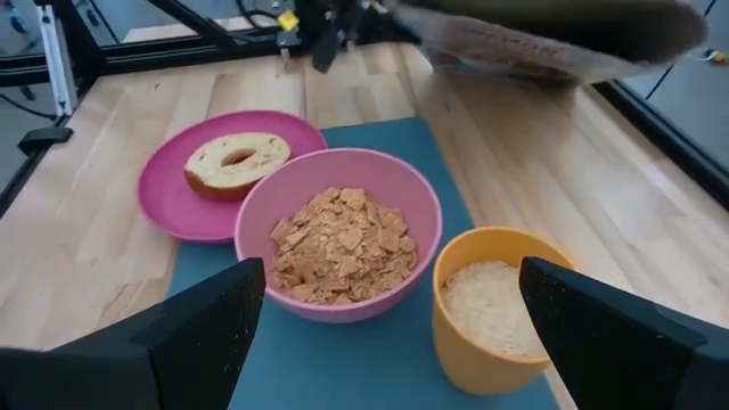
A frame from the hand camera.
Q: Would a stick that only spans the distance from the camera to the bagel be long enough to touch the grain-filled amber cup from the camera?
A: Yes.
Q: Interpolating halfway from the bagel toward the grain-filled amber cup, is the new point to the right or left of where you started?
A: Right.
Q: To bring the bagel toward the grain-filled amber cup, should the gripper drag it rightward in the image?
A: Yes.
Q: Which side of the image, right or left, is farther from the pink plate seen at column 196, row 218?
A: Right.
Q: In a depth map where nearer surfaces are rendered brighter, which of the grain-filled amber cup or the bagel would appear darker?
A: The bagel.
